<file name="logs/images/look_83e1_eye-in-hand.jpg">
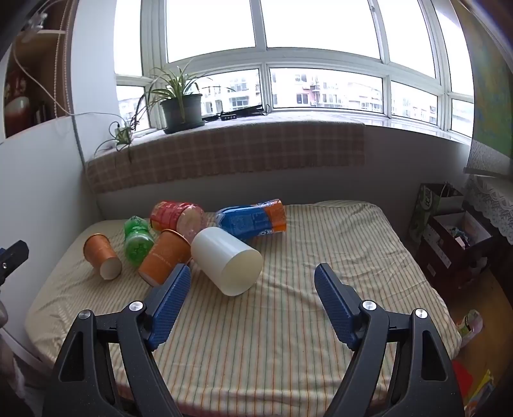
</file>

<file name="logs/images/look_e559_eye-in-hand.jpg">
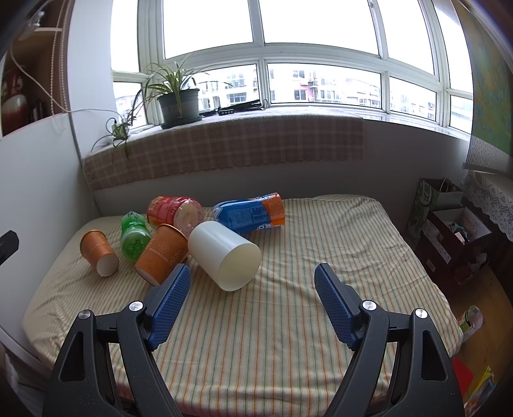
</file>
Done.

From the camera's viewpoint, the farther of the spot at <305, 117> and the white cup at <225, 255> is the spot at <305, 117>.
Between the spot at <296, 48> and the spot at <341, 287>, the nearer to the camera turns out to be the spot at <341, 287>.
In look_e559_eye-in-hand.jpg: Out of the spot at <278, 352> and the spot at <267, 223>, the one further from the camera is the spot at <267, 223>.
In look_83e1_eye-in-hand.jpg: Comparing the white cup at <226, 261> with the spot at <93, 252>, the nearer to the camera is the white cup at <226, 261>.
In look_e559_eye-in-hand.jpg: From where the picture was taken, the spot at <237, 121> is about 0.456m away.
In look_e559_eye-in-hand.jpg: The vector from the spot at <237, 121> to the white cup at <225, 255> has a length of 0.362m.
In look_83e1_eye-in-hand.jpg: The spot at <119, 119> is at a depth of 0.642m.
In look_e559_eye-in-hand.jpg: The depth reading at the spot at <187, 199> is 0.333m.
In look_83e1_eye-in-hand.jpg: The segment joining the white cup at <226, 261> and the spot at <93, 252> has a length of 0.273m.
